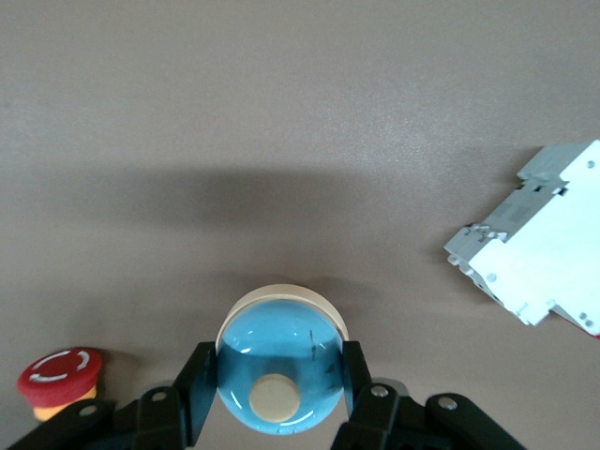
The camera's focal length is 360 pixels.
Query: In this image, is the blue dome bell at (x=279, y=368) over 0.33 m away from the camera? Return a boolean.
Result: False
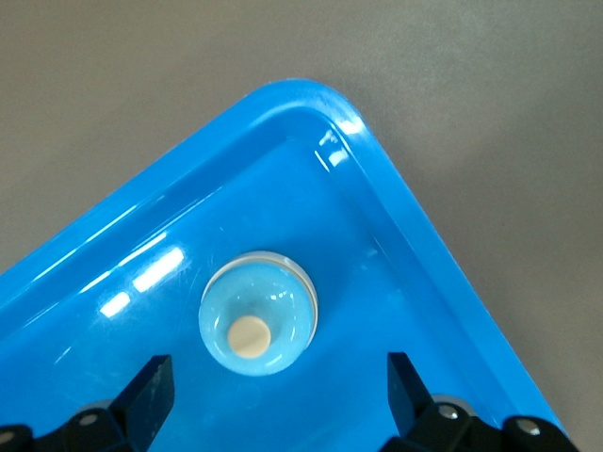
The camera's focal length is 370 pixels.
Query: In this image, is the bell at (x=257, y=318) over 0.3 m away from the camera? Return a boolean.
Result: False
